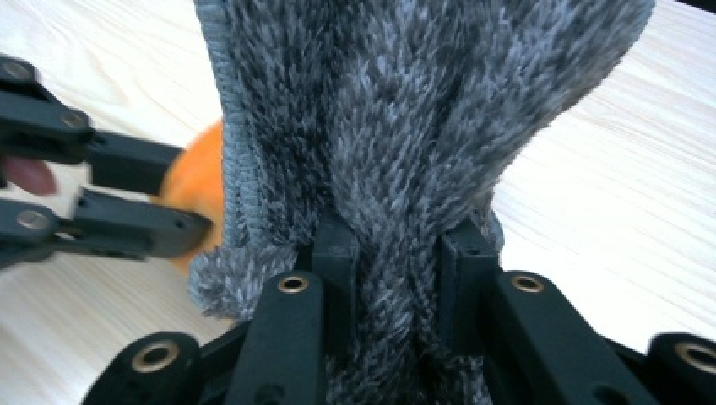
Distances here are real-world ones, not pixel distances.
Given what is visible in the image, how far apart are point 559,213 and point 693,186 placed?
3.82 inches

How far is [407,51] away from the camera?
64 mm

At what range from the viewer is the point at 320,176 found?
8.4 centimetres

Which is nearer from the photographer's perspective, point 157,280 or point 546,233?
point 157,280

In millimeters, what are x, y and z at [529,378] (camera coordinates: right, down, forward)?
(24, 25, 51)

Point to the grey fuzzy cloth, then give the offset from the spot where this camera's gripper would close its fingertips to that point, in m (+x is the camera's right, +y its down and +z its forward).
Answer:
(406,110), offset (0.000, -0.023, -0.045)

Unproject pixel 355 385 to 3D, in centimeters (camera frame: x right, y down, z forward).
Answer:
(0.0, 4.1, 8.1)

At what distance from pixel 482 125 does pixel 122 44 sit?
31.3cm

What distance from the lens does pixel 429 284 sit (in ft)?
0.26

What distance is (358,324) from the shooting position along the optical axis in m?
0.08

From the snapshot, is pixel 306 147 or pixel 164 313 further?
pixel 164 313

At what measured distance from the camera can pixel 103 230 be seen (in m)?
0.11

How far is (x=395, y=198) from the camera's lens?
7.3 cm

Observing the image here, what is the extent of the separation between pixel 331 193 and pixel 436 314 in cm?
3.6

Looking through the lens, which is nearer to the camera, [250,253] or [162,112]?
[250,253]

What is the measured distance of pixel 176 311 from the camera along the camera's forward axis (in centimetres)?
18.8

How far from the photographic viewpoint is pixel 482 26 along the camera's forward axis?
6.1 cm

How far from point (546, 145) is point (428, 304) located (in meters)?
0.21
